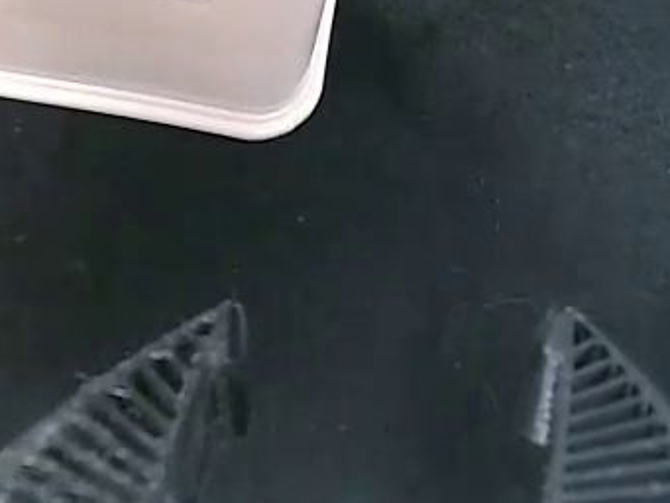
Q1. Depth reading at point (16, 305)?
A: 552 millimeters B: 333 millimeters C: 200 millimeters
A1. C

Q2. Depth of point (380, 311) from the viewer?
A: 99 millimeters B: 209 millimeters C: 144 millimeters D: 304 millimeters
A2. B

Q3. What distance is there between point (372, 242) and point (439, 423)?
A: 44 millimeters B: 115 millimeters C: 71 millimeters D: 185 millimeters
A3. A

